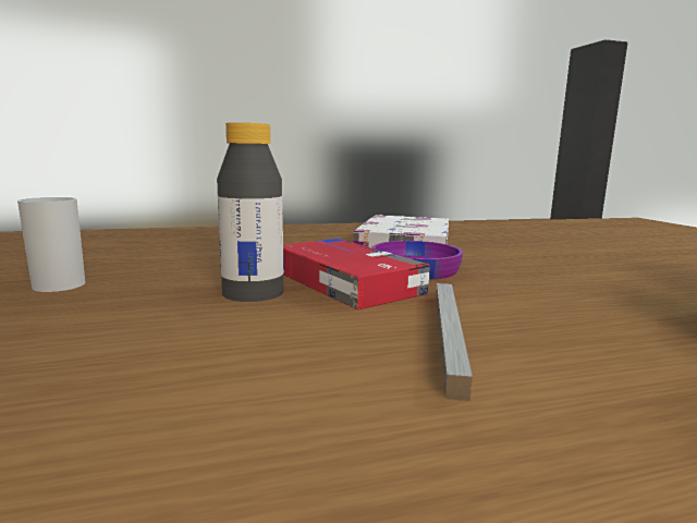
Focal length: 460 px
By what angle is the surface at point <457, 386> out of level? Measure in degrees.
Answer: 90
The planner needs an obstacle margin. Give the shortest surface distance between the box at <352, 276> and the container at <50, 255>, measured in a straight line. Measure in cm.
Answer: 14.8
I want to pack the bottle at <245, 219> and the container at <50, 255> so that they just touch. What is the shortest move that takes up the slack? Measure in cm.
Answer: 11.0
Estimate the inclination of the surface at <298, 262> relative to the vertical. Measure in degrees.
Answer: 1
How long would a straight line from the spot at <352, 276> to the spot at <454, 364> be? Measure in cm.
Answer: 11.8
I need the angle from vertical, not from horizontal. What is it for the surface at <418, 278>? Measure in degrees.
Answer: 0
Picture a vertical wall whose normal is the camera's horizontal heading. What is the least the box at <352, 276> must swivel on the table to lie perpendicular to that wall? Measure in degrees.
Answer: 36
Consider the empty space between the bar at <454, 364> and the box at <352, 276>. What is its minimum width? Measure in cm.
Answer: 1.1
